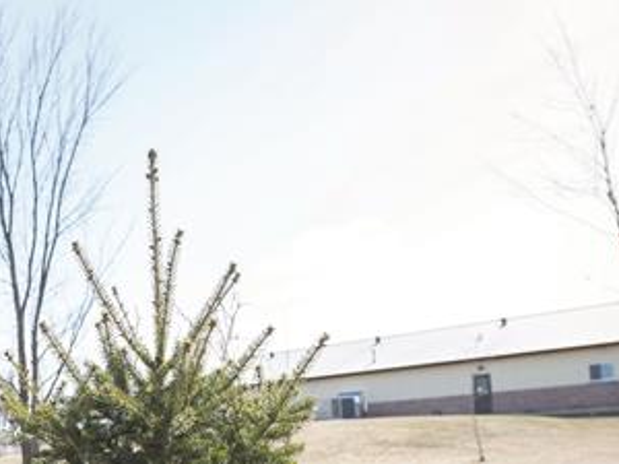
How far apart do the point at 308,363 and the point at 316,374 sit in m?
52.2

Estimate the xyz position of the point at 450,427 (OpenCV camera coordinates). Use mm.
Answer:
(4333, 6347, 34942)

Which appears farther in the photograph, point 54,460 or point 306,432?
point 306,432

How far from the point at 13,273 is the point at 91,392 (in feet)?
21.6

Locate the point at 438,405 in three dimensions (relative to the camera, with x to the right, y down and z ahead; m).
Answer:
(5.78, 8.23, 51.09)

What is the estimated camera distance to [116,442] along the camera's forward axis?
15.5ft

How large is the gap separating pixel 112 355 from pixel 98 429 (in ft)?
1.24

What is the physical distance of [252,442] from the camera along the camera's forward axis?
511 cm

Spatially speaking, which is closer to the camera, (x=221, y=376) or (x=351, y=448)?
(x=221, y=376)

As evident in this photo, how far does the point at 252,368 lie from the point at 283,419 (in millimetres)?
447

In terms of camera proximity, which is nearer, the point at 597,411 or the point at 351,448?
the point at 351,448

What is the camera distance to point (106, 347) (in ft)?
16.2

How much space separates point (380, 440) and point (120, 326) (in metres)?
27.3

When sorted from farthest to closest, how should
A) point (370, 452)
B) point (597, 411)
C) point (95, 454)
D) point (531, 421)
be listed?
point (597, 411) → point (531, 421) → point (370, 452) → point (95, 454)

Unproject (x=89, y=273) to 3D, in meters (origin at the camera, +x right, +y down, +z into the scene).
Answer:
(-1.09, 0.21, 5.01)

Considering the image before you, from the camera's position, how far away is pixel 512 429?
35024 millimetres

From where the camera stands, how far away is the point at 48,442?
4.76 meters

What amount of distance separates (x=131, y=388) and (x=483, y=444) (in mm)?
27142

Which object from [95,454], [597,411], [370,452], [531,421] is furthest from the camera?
[597,411]

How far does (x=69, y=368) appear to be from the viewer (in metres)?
4.90

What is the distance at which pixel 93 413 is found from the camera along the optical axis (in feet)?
15.7

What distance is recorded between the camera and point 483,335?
5382 centimetres

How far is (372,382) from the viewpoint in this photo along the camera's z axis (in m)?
54.1
